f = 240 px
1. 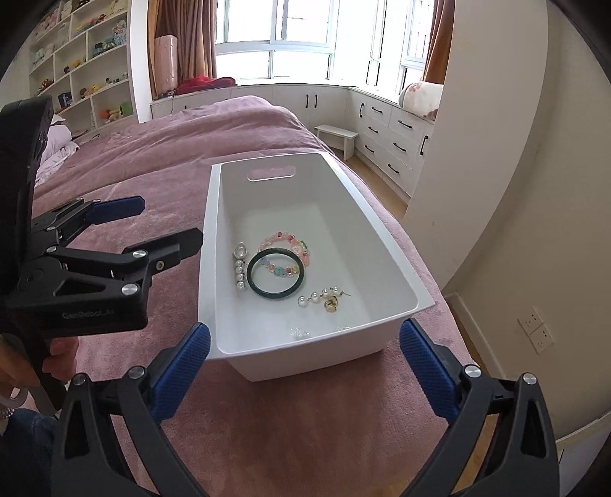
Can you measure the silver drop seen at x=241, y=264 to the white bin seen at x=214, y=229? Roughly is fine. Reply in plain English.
4 inches or so.
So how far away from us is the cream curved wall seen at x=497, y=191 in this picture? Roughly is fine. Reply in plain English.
20 inches, roughly.
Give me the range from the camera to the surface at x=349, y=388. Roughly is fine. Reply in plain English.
It's 8 inches away.
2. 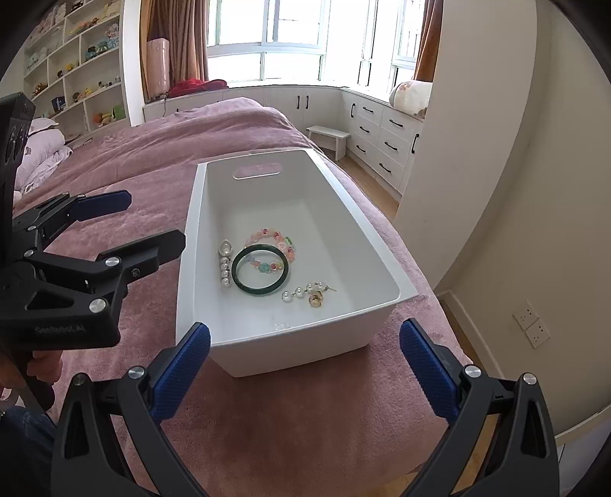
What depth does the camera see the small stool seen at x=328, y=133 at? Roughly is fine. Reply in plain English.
Around 71 inches.
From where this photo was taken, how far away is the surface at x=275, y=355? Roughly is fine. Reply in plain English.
Estimated at 7 inches.
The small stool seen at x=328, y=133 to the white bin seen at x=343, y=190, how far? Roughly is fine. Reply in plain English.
72 inches
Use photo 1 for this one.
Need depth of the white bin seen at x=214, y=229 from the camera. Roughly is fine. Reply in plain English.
Looks like 9 inches.
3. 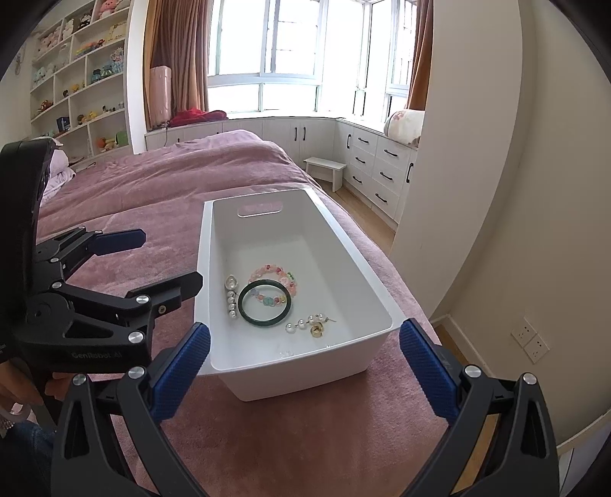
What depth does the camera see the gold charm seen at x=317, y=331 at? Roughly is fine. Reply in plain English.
It's 12 inches away.
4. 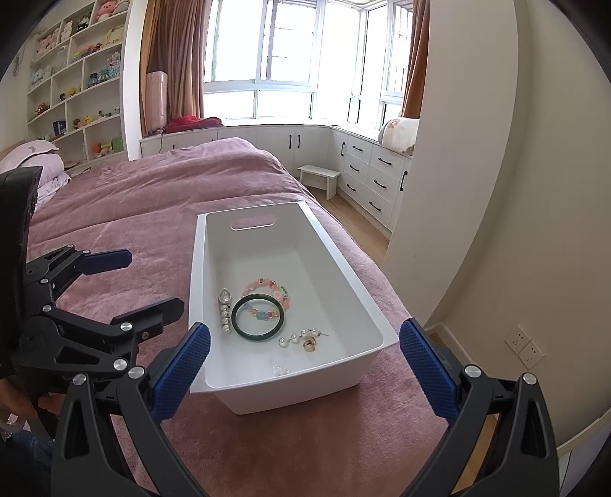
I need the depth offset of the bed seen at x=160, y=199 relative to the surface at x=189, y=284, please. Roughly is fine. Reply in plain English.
by 10 inches
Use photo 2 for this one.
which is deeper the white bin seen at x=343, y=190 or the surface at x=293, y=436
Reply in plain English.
The white bin seen at x=343, y=190 is the farther one.
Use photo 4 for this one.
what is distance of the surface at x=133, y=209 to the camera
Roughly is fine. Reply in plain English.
I'd estimate 23 inches.
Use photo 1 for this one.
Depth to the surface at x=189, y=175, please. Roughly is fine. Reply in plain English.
20 inches.
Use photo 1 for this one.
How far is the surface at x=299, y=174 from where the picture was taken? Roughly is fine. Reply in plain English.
Approximately 15 inches.
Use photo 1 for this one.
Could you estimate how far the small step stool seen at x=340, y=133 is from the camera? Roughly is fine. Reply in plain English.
Somewhere near 71 inches.
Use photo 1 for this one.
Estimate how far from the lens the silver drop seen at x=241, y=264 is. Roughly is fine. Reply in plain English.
About 12 inches from the camera.
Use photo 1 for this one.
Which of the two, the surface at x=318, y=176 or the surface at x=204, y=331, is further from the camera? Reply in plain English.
That would be the surface at x=318, y=176.
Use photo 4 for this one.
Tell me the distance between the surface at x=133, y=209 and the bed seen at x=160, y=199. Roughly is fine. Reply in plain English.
4 inches or so.
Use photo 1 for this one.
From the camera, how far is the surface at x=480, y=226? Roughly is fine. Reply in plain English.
It's about 24 inches away.
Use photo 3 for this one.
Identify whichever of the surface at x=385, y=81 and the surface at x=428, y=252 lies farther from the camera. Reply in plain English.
That's the surface at x=385, y=81.
